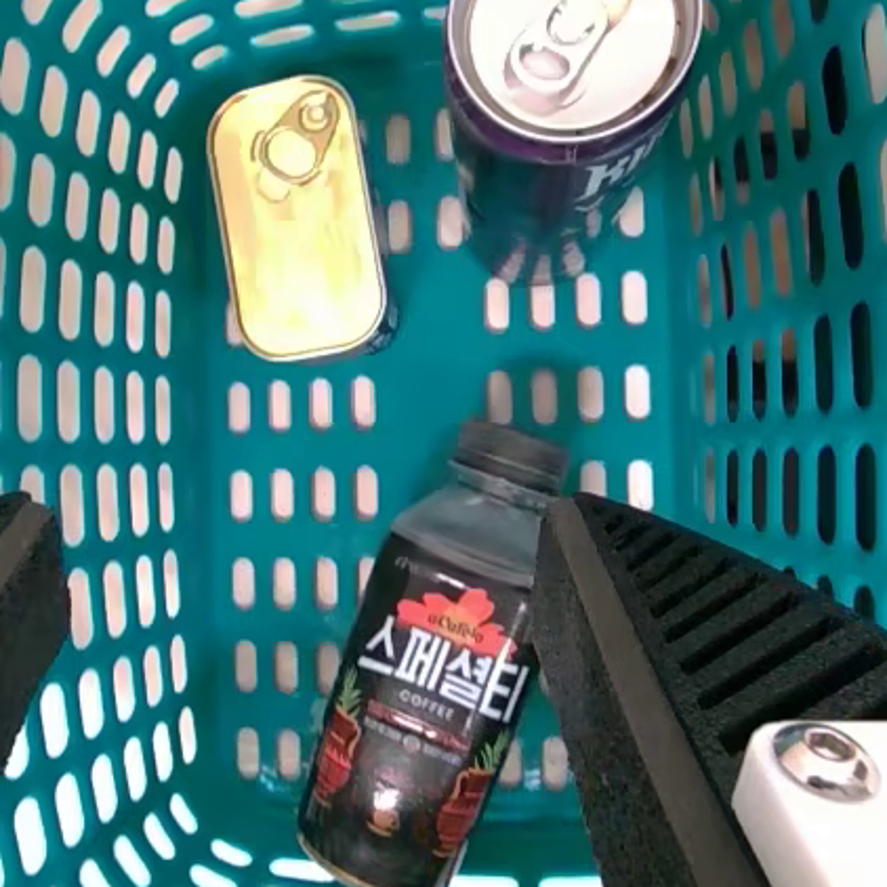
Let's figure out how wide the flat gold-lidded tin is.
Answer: About 2.2 inches, judging by the image.
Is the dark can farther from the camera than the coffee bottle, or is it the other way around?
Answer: It's the coffee bottle.
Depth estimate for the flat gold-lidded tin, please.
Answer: Somewhere near 11.6 inches.
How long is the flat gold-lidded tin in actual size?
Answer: Roughly 4.0 inches.
